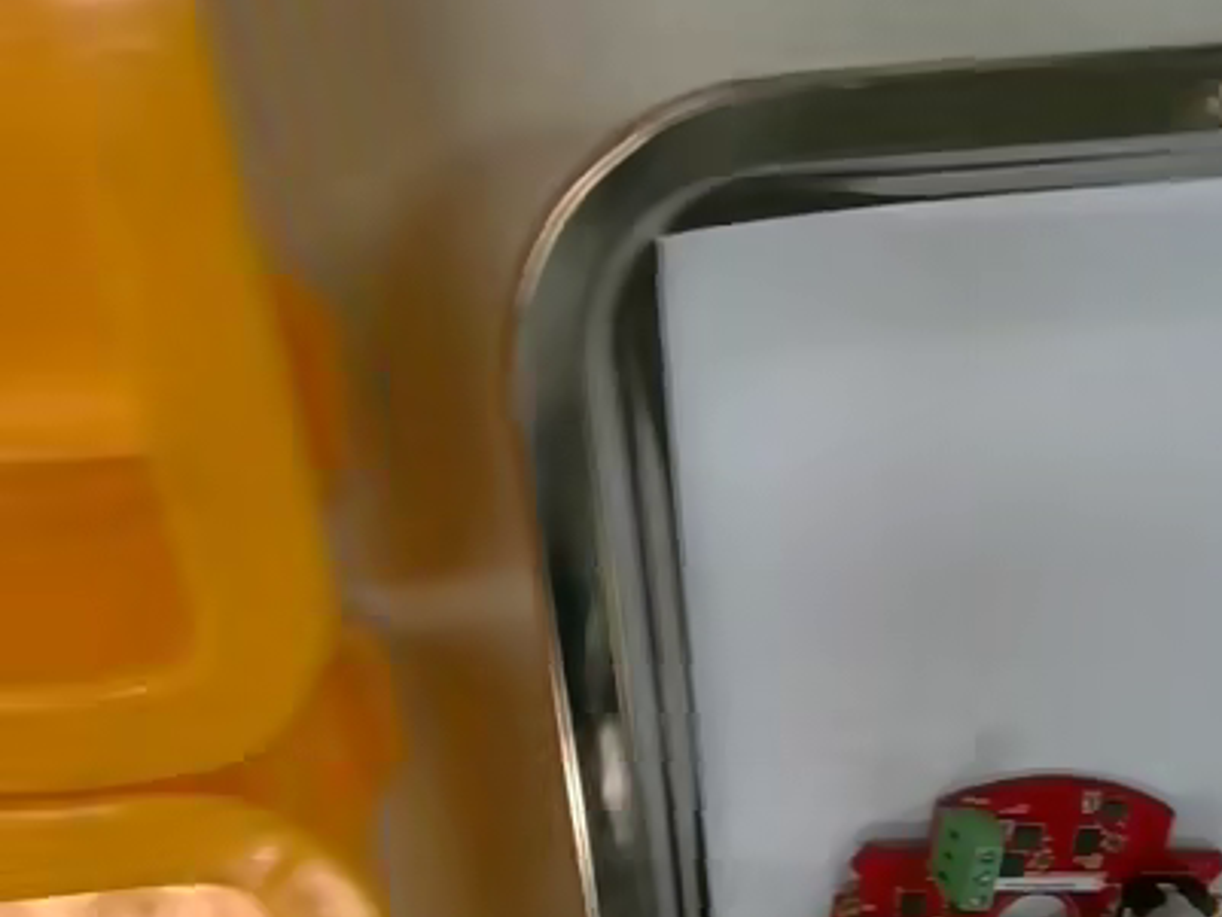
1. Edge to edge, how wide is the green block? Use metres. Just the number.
0.014
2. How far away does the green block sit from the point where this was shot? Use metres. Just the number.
0.237
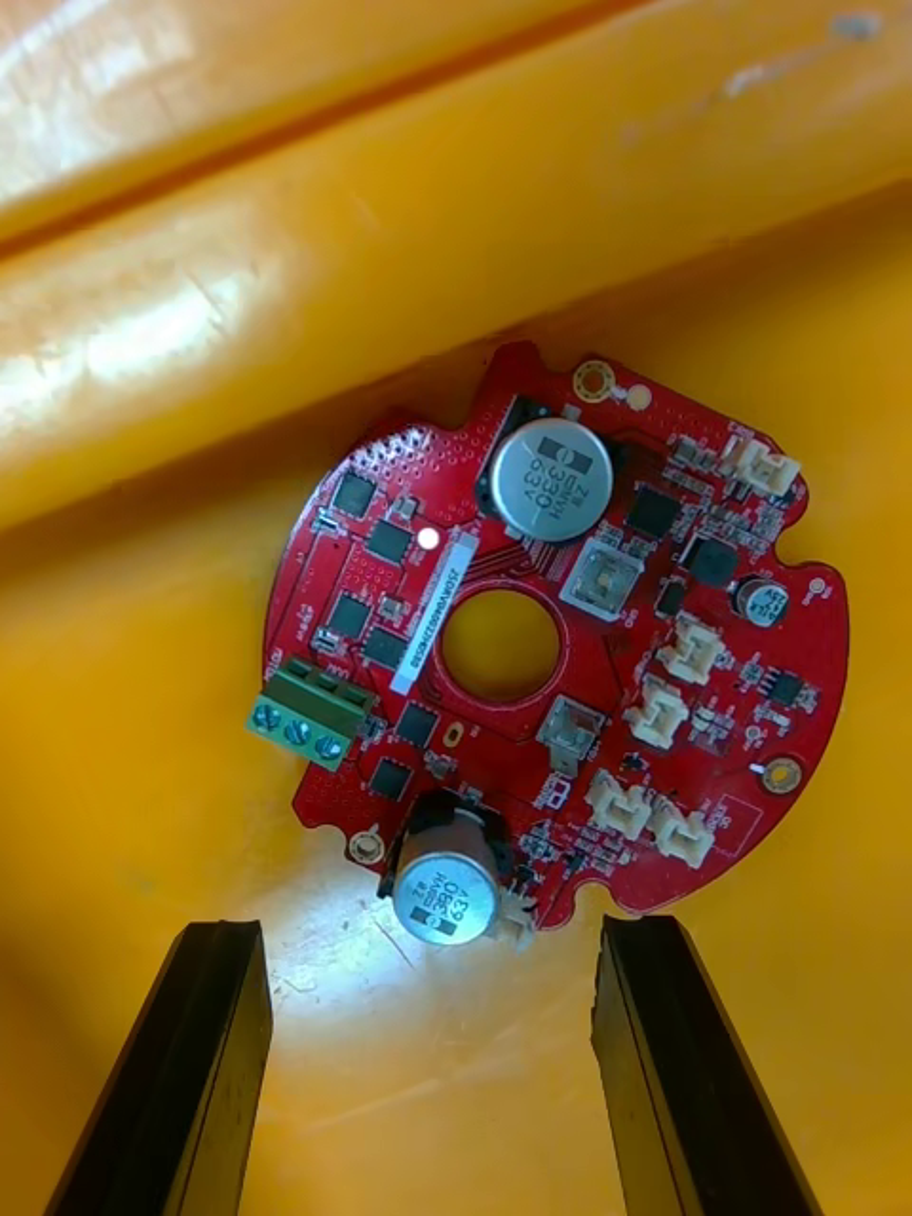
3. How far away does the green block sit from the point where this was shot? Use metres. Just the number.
0.110
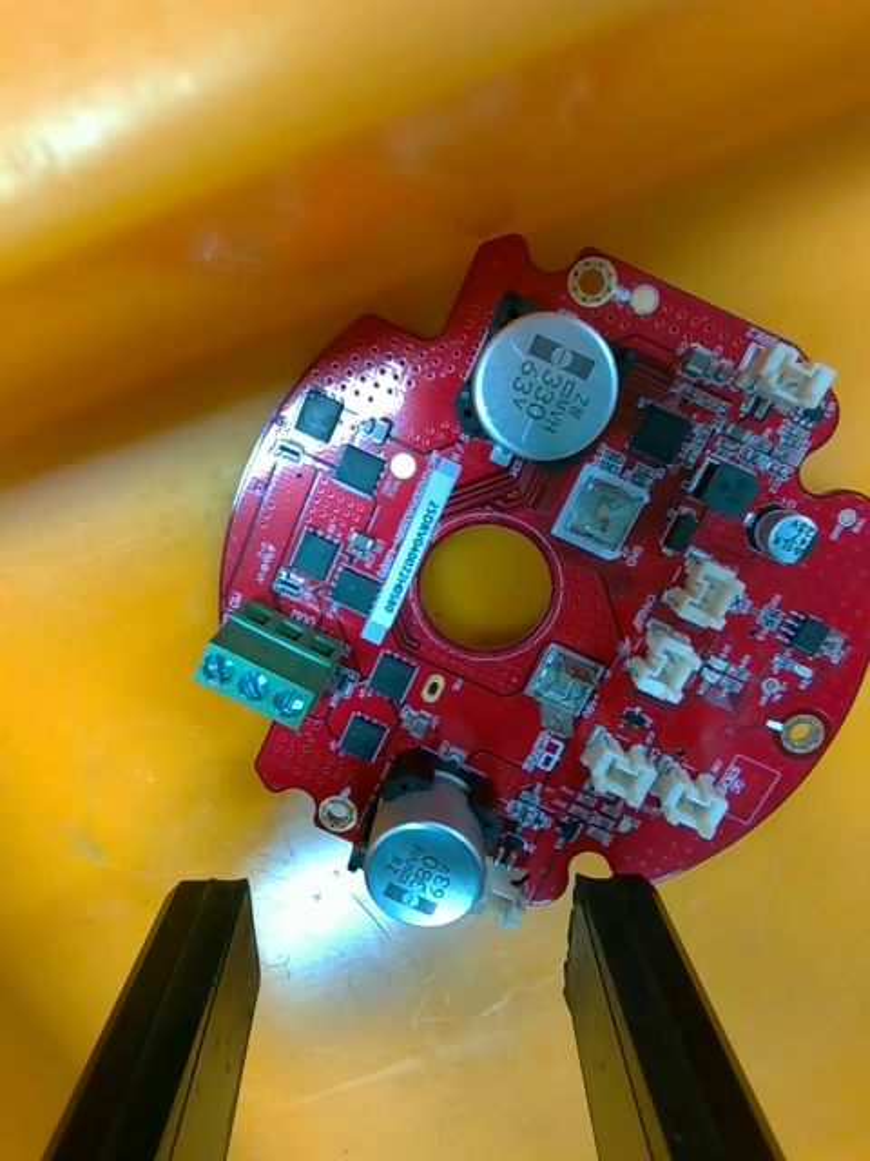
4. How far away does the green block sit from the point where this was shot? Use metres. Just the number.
0.092
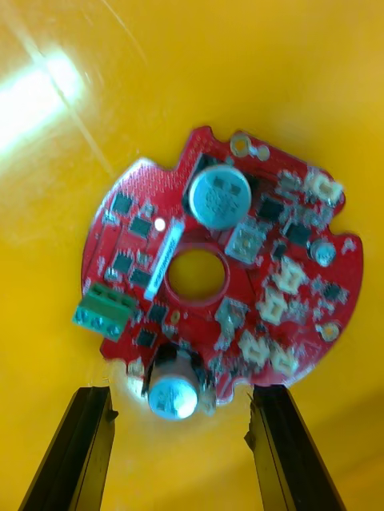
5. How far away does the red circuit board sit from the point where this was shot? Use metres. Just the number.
0.095
